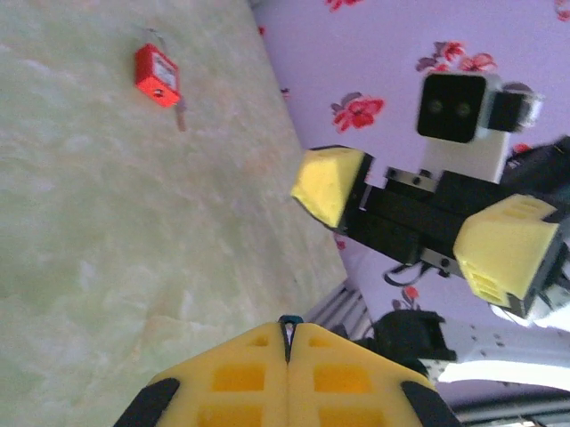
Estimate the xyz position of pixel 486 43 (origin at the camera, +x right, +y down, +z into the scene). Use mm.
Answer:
(397, -335, 682)

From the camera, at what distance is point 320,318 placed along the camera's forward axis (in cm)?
51.7

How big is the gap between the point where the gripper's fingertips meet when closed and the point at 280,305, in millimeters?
335

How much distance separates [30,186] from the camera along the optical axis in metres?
0.199

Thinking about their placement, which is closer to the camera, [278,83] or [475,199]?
[475,199]

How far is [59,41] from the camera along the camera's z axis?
10.09 inches

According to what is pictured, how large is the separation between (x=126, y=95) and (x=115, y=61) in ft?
0.107

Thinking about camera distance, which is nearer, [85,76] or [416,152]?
[85,76]

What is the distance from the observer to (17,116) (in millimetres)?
207

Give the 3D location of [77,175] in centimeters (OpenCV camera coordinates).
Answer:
(-13.7, -2.5, 22.9)

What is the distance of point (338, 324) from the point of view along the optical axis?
1.891ft

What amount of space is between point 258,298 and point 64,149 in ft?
0.770

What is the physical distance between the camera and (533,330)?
1.216 ft

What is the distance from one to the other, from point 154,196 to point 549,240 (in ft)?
0.864

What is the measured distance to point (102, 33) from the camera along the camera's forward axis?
304mm

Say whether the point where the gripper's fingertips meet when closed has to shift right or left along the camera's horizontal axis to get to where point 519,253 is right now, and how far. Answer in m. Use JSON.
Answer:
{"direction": "right", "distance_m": 0.095}

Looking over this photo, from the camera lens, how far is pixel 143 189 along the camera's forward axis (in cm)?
28.2

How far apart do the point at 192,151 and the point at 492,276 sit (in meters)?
0.303

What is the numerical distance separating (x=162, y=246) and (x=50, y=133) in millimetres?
109

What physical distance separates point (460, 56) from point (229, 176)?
57.3cm

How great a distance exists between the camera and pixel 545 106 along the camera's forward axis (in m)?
0.652

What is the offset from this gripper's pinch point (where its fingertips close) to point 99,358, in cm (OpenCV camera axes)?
(-10.8, 5.4, 10.4)

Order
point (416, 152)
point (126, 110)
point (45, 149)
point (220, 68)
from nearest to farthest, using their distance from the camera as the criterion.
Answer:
1. point (45, 149)
2. point (126, 110)
3. point (220, 68)
4. point (416, 152)

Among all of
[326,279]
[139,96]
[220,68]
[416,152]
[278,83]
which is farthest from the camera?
[278,83]

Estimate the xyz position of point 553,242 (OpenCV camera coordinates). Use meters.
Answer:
(0.112, 0.012, 0.144)

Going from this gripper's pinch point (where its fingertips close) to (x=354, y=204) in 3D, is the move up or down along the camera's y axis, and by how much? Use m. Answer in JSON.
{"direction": "up", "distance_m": 0.036}

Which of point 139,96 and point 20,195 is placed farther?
point 139,96
